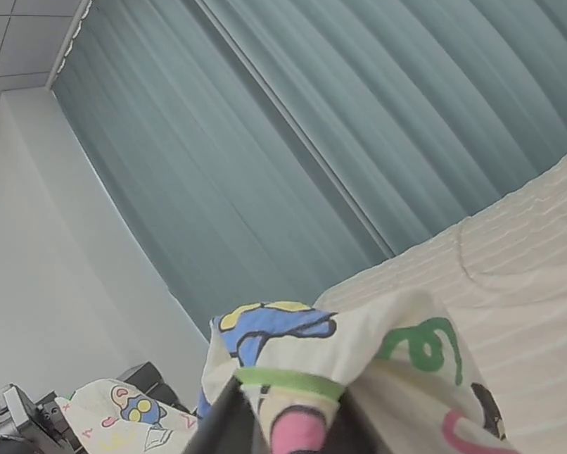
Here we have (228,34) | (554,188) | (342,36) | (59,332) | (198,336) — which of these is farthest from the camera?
(198,336)

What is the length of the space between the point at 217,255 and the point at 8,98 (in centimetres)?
218.3

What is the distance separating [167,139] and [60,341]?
1608 millimetres

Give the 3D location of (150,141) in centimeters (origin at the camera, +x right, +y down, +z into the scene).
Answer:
(-90.0, -55.9, 230.6)

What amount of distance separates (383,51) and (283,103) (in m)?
0.557

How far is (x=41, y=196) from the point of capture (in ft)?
7.992

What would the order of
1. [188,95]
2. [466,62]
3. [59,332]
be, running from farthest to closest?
[59,332] > [188,95] > [466,62]

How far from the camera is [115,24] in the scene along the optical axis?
2108mm

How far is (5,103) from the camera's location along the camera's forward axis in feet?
7.831

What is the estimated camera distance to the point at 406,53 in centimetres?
139.5

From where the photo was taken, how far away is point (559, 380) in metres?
0.436

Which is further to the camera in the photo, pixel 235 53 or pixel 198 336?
pixel 198 336

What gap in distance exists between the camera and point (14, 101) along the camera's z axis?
7.963 feet

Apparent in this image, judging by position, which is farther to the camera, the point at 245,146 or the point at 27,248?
the point at 27,248

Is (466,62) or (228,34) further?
(228,34)

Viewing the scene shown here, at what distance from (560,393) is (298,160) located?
61.20 inches

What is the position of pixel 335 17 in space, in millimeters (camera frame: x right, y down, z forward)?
(244, -938, 1470)

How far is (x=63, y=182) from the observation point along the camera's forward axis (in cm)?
249.1

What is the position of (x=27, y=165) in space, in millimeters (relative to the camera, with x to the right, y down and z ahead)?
(-1988, -411, 2425)

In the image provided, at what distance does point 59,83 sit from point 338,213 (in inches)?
103.12

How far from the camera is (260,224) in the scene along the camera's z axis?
2.104 metres

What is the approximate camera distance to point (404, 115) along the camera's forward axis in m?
1.509

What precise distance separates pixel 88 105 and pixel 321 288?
2.204 metres
